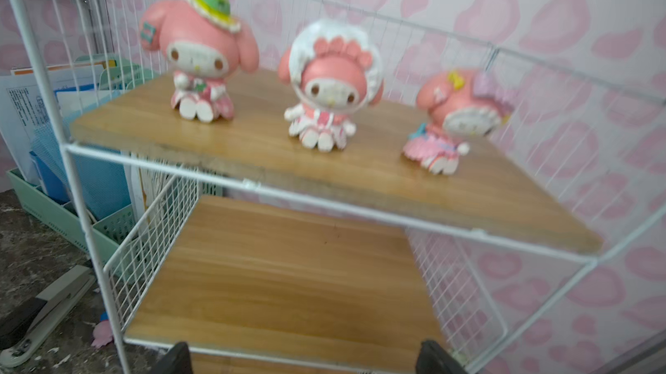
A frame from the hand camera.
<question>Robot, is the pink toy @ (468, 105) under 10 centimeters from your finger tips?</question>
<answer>Nope.</answer>
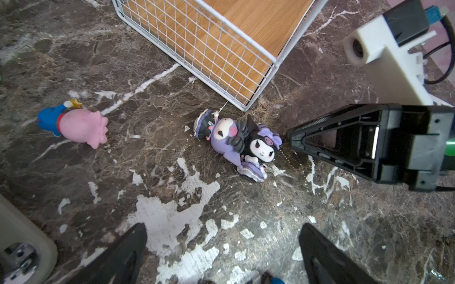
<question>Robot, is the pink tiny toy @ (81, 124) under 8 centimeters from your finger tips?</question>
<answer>Nope.</answer>
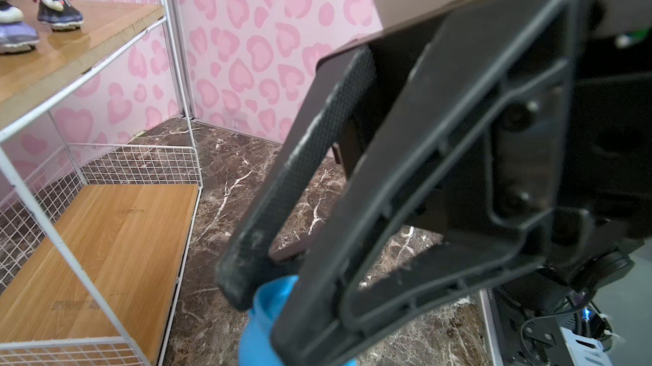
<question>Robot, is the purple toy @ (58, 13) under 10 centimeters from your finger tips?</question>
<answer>Nope.</answer>
